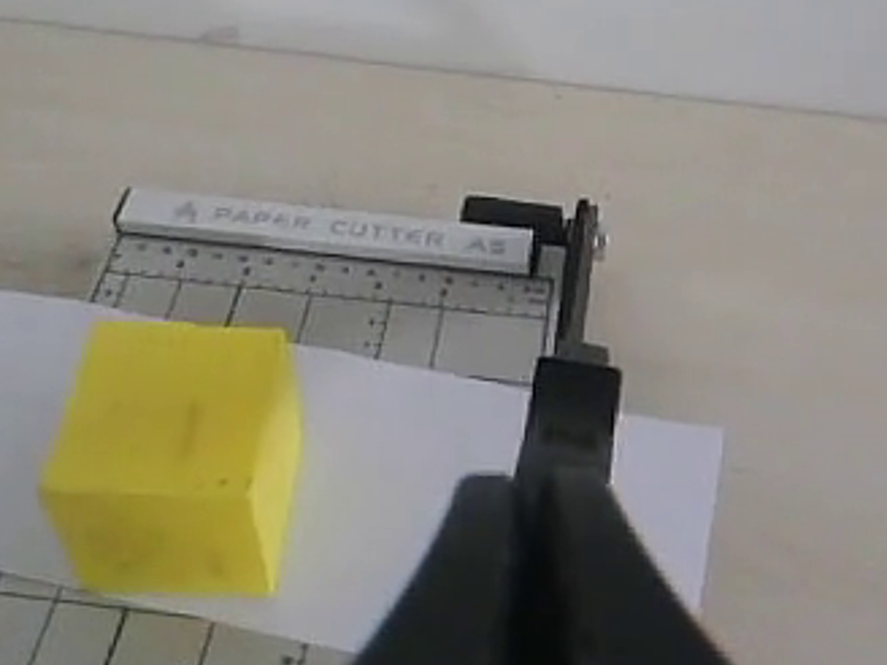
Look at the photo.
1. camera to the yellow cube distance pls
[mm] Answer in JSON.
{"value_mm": 381}
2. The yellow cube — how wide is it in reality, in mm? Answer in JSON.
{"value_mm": 75}
